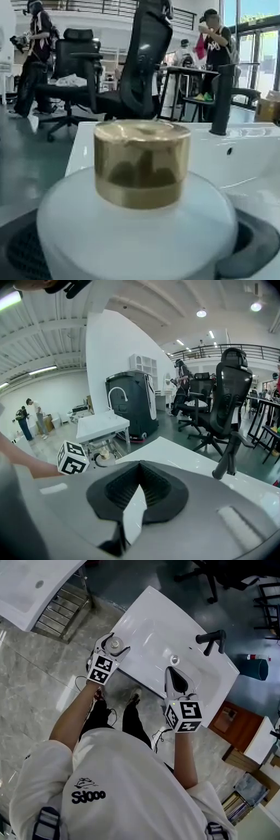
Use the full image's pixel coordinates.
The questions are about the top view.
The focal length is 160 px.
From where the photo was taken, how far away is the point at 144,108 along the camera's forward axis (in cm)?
100.0

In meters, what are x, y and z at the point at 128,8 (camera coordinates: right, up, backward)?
(-0.386, 4.532, -4.523)

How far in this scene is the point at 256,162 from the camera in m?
0.423

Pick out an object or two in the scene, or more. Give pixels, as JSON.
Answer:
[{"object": "bottle", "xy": [136, 253]}]

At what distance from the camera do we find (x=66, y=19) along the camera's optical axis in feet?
13.791

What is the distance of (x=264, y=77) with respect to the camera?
375.4 cm

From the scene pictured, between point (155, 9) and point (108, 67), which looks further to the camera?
point (108, 67)

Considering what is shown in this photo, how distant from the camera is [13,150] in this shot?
106.4 centimetres

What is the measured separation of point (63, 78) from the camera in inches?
56.19

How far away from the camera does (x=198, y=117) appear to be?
87.40 inches

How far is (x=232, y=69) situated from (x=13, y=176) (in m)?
1.127

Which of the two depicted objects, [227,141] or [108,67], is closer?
[227,141]

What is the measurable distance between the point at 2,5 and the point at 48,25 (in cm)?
198.5

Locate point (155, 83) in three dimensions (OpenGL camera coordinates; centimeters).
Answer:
(10.8, 38.2, -104.8)

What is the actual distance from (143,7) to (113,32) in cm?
529.2

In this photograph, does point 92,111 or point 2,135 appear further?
point 2,135

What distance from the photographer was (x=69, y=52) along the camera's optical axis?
1.545m

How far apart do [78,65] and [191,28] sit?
6175 mm
